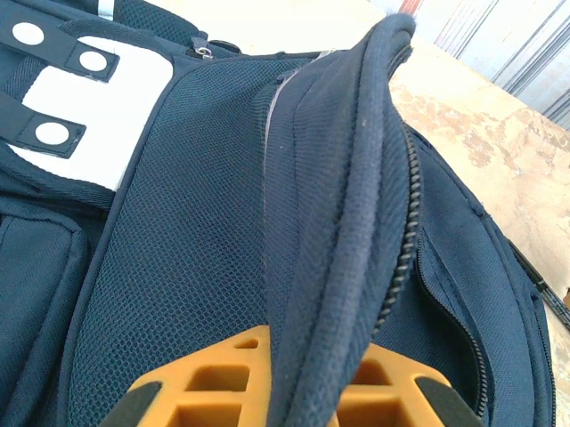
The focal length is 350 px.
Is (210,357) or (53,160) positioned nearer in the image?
(210,357)

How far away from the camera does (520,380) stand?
0.484 ft

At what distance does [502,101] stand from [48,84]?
548 mm

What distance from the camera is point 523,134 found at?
45.5cm

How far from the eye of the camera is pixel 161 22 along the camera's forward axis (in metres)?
0.266

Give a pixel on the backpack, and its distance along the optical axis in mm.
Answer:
[196,249], 143 mm

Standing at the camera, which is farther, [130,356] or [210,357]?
[130,356]

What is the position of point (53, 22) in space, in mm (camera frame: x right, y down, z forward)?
(-138, -115, 209)

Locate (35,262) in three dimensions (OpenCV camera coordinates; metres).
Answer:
(-0.098, 0.021, 0.137)

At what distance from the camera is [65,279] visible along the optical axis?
13.8 cm

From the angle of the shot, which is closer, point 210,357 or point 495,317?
point 210,357

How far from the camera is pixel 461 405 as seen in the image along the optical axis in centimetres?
5.4

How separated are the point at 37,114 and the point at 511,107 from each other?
0.564 m

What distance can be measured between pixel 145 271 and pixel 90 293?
2.1 cm

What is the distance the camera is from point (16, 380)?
12.0cm

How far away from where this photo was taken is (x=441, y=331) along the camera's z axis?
155 mm

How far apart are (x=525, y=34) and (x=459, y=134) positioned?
0.257 metres

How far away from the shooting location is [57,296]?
13.5 cm
